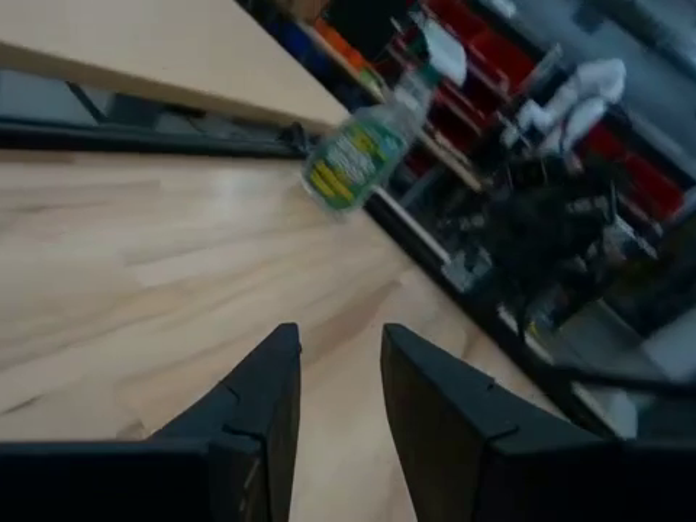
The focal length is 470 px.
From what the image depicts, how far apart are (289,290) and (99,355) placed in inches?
8.82

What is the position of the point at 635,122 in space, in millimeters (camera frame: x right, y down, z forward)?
(2171, -1050, 3755)

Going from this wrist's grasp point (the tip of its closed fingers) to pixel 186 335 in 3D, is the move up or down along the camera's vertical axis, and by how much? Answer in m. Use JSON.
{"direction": "down", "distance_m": 0.036}

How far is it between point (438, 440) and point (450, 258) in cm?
83.4

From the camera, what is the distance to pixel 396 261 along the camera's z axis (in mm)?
747

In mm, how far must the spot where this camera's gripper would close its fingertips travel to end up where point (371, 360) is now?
390

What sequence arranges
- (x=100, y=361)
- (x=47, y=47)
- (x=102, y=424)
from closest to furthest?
1. (x=102, y=424)
2. (x=100, y=361)
3. (x=47, y=47)

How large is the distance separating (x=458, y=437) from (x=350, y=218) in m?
0.693

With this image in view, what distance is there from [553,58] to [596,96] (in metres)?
1.752

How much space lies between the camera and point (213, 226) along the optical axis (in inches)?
18.58

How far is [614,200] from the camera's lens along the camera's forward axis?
576mm

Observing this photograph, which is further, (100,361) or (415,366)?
(100,361)

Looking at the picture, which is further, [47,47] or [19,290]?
[47,47]

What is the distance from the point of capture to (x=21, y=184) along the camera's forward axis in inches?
13.16

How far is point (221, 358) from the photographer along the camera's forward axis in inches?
13.76

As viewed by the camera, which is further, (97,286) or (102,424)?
(97,286)

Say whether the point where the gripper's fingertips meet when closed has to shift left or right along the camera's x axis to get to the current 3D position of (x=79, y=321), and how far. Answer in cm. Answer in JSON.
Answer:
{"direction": "left", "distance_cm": 17.4}

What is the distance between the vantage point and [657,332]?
3.895m

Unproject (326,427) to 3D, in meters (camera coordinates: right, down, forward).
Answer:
(-0.018, 0.133, 0.375)

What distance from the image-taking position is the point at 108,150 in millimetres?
438

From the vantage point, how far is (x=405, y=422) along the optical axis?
0.088 m

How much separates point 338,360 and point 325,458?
0.114 meters

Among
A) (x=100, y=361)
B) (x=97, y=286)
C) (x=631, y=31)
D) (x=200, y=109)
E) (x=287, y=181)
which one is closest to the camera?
(x=100, y=361)

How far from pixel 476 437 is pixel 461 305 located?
0.751m

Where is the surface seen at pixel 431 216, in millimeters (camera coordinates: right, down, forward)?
(587, -316, 3439)

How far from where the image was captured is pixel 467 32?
148.53 inches

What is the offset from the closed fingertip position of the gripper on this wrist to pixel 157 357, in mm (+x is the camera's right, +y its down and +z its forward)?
(-131, 46, 200)
